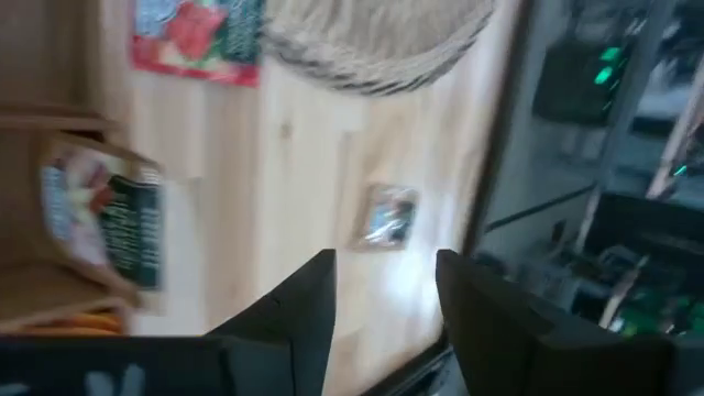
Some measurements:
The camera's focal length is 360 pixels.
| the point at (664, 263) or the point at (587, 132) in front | point at (587, 132) |
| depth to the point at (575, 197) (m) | 3.8 |
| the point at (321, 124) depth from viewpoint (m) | 0.3 |
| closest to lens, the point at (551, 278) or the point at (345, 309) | point at (345, 309) |
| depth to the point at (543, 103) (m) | 2.6 |
